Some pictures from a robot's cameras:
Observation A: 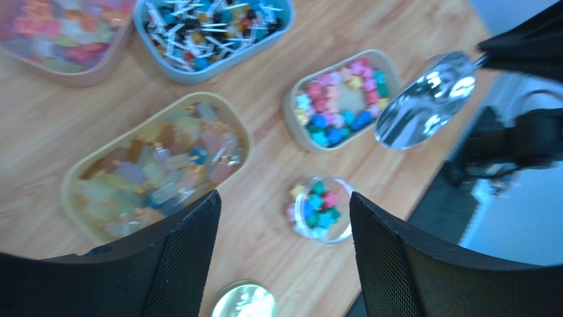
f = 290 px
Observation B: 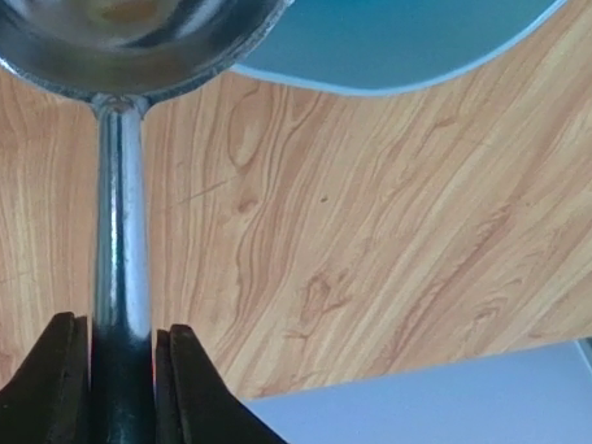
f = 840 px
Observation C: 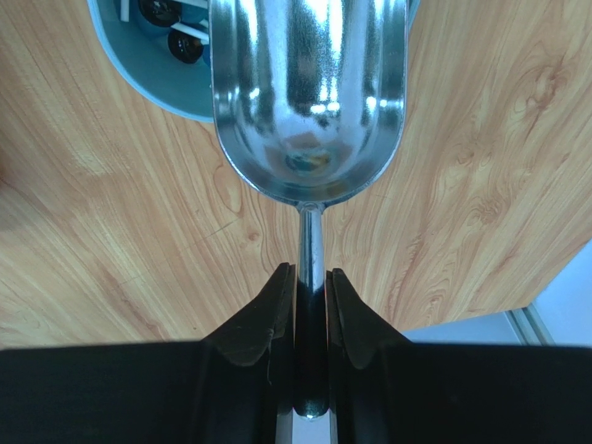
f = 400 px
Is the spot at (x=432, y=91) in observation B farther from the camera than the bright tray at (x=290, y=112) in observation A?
nope
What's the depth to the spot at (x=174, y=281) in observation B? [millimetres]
roughly 394 mm
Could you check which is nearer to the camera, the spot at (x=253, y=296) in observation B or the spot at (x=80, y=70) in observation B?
the spot at (x=80, y=70) in observation B
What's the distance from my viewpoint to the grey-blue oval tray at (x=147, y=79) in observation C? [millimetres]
roughly 142 mm
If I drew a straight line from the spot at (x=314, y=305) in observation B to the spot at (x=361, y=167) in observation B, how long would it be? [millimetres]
roughly 134 mm
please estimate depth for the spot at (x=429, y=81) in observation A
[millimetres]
roughly 246 mm
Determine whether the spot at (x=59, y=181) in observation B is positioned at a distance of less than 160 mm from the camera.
nope
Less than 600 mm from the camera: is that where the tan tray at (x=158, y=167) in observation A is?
yep
